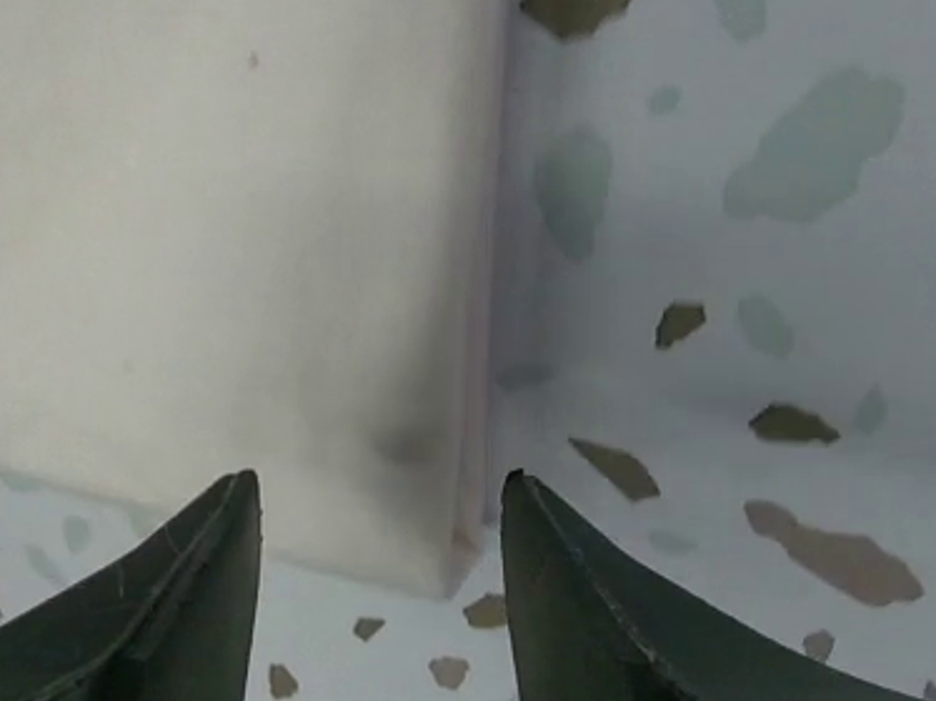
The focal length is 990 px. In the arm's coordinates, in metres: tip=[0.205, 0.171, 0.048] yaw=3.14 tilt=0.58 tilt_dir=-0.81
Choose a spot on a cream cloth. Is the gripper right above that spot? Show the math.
Cream cloth: pixel (31, 106)
Where the gripper would land: (464, 389)
Error right in the picture ≈ -0.092 m
Error up in the picture ≈ 0.044 m
Picture right, in the arm's axes = (cos(yaw), sin(yaw)) = (cos(3.14), sin(3.14)) = (-1.000, 0.002)
Picture up, in the arm's axes = (-sin(yaw), cos(yaw)) = (-0.002, -1.000)
Move = error right × picture right + error up × picture up = -0.092 × (-1.000, 0.002) + 0.044 × (-0.002, -1.000) = (0.092, -0.044) m
Target = tip + move = (0.205, 0.171) + (0.092, -0.044) = (0.297, 0.127) m
Distance to move = √(0.092² + (-0.044)²) = 0.102 m
Lined up (within 0.02 m)? 0.102 ≥ 0.02, so no
